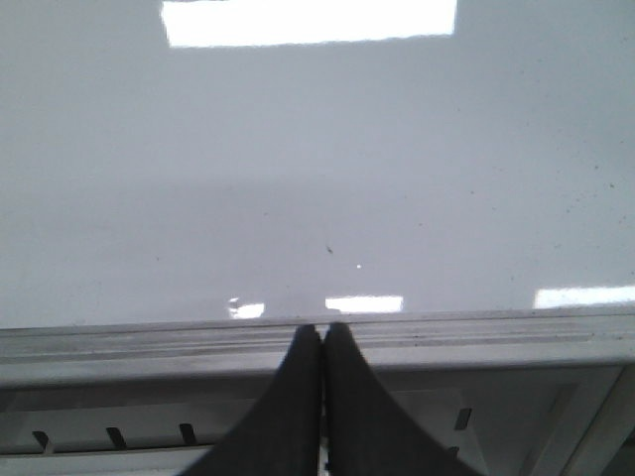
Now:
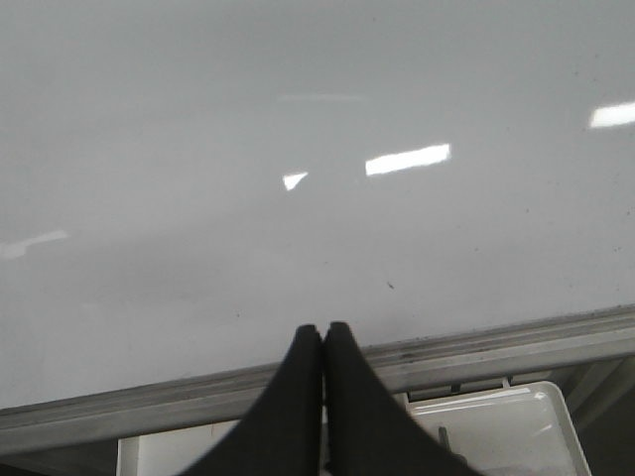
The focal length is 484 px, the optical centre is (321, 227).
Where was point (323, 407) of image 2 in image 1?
on the gripper
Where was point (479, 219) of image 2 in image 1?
[426, 195]
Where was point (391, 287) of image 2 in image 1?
[330, 252]
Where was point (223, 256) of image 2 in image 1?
[158, 190]
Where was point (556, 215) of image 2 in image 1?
[499, 203]
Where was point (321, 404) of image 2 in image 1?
on the gripper
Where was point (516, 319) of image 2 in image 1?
[455, 308]
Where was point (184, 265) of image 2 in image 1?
[112, 192]
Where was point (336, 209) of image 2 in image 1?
[287, 161]
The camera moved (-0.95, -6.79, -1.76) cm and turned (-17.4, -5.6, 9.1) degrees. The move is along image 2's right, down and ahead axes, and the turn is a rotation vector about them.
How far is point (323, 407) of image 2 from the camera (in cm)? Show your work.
In image 1: it moves with the camera, so can't triangulate
Depth ≈ 9.1 cm
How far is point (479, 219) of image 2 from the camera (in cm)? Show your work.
In image 1: (426, 195)
Lens distortion: small
With the camera's turn undone = (426, 195) rotated by (17.4, 5.6, -9.1) degrees = (467, 14)
Shift in y = 14 - 219 = -205 px
Pixels from centre = 14 - 227 = -213 px
Depth = (focal length × move down - pixels from centre × move ahead) / shift = (484 × (-6.79) - (-213) × (-1.76)) / (-205) = (-3286.36 - 374.88) / (-205) = -3661.24 / (-205) = 17.9 cm
